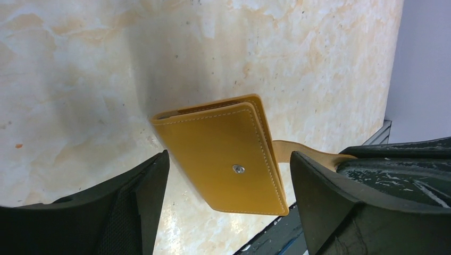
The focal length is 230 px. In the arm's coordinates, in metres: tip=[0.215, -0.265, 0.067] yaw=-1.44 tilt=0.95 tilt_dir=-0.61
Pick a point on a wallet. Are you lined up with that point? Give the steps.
Wallet: pixel (213, 134)
Where the gripper would land if lowered straight down: (220, 154)
Offset right in the picture ≈ -0.006 m
Offset up in the picture ≈ 0.015 m
Picture right, in the arm's axes = (cos(yaw), sin(yaw)) = (cos(-1.44), sin(-1.44)) = (0.130, -0.991)
Picture up, in the arm's axes = (-sin(yaw), cos(yaw)) = (0.991, 0.130)
Move = offset right × picture right + offset up × picture up = -0.006 × (0.130, -0.991) + 0.015 × (0.991, 0.130) = (0.014, 0.008) m
Goal = tip + move = (0.215, -0.265) + (0.014, 0.008) = (0.229, -0.257) m
Distance to move = √(0.014² + 0.008²) = 0.016 m
Lined up (within 0.02 m)? 0.016 < 0.02, so yes
